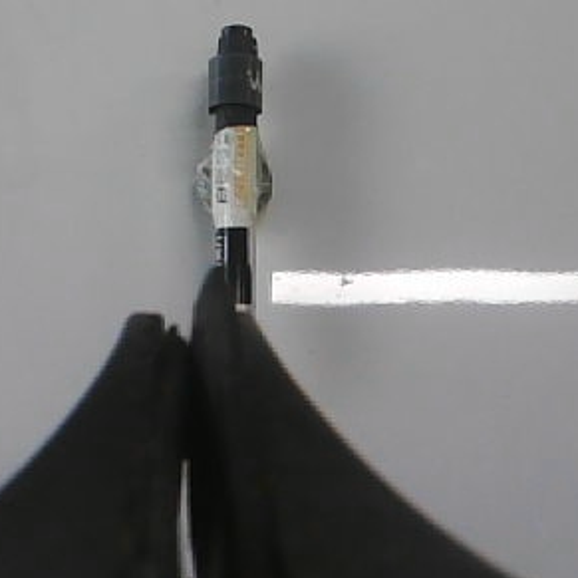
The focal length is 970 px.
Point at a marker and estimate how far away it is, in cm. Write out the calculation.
Pixel: (239, 169)
Edge pixels: (209, 168), (267, 168)
Apparent size = 267 - 209 = 58 px
Real size ≈ 2.2 cm
Distance = focal length · real size / apparent size = 970 · 2.2 / 58 = 36.8 cm
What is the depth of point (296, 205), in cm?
38.4
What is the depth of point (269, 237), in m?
0.38
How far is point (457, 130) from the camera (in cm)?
39.0
